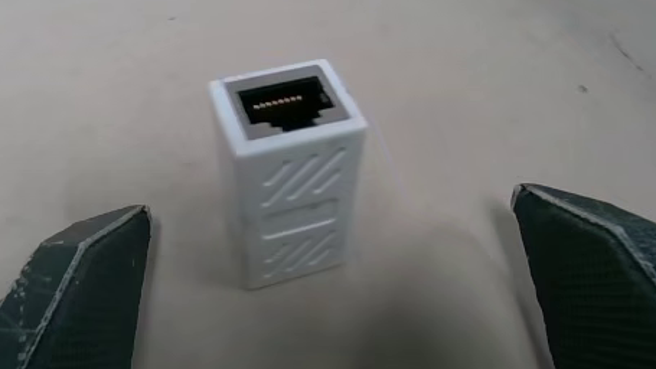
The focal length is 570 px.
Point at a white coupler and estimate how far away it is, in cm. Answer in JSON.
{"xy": [286, 173], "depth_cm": 8.7}
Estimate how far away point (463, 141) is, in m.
0.12
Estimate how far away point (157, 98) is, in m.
0.13
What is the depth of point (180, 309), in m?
0.10
